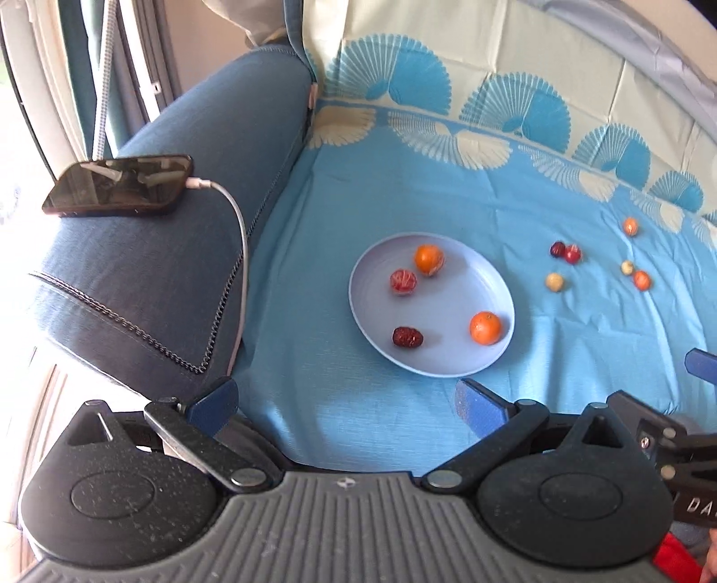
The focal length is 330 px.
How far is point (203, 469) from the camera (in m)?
0.064
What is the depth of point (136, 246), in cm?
23.2
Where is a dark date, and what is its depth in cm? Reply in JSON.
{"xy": [407, 337], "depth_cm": 34.6}
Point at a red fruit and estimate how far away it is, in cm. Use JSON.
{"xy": [573, 254], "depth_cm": 44.3}
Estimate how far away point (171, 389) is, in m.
0.237
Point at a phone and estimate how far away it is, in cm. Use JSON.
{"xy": [145, 185], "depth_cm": 24.9}
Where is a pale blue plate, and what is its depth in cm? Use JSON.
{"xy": [442, 306], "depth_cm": 39.2}
